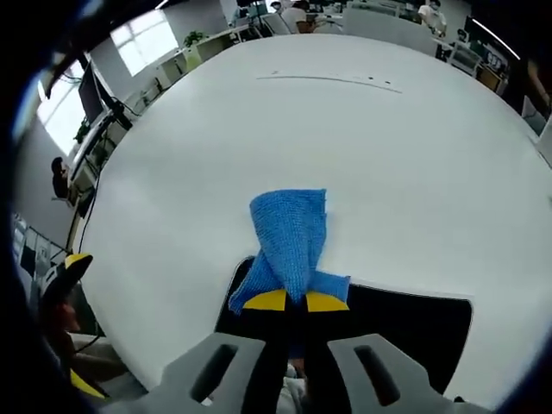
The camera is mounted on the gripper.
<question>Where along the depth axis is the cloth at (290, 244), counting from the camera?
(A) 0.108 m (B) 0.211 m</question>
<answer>(A)</answer>
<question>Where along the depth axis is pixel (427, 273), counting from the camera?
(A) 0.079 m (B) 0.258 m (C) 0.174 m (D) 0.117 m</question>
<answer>(D)</answer>
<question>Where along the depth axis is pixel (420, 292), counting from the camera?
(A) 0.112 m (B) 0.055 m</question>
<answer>(A)</answer>
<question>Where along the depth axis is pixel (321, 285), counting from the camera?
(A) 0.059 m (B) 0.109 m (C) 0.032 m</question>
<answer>(B)</answer>
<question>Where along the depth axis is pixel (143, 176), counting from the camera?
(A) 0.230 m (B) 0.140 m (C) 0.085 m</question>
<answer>(A)</answer>
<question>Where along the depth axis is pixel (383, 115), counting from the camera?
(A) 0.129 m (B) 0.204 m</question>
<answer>(B)</answer>
